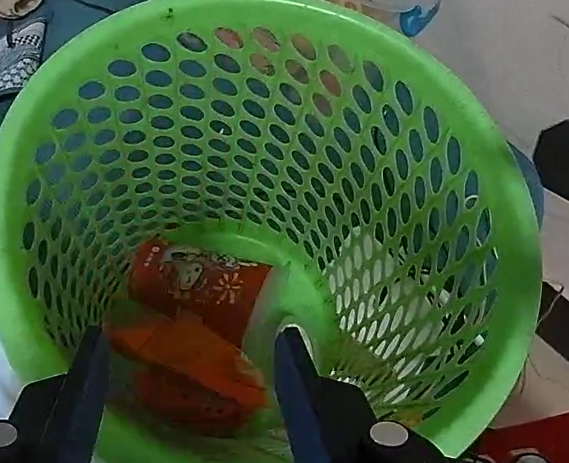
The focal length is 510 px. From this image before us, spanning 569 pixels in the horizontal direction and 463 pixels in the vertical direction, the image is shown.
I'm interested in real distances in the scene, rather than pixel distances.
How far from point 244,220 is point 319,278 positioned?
0.280ft

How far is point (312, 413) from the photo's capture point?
3.55 inches

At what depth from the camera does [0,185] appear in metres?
0.190

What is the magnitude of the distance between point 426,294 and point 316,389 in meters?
0.231

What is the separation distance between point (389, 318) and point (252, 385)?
111 millimetres

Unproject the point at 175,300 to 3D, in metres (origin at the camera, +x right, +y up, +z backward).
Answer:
(-0.082, -0.052, -0.376)

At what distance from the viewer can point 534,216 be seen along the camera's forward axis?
24.4cm

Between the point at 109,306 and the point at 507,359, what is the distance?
295 mm

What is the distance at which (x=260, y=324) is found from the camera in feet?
1.243

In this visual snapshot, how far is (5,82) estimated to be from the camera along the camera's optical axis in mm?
598

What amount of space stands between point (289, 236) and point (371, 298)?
0.350ft

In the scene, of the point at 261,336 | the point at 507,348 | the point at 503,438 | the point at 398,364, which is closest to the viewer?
the point at 507,348

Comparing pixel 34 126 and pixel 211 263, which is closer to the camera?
pixel 34 126

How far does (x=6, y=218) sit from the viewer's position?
0.611ft

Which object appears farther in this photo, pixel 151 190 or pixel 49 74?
pixel 151 190

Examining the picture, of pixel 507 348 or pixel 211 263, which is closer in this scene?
pixel 507 348

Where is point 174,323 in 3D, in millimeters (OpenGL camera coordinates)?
(-81, -69, -368)

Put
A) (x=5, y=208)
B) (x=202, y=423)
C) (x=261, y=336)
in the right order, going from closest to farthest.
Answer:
(x=5, y=208)
(x=202, y=423)
(x=261, y=336)

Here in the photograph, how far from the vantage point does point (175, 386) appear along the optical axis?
1.126 ft

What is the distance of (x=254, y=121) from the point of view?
354 mm

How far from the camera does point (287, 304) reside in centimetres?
45.5

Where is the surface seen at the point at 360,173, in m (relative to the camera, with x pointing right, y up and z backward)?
(0.055, 0.041, -0.358)

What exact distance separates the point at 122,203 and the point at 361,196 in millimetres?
174
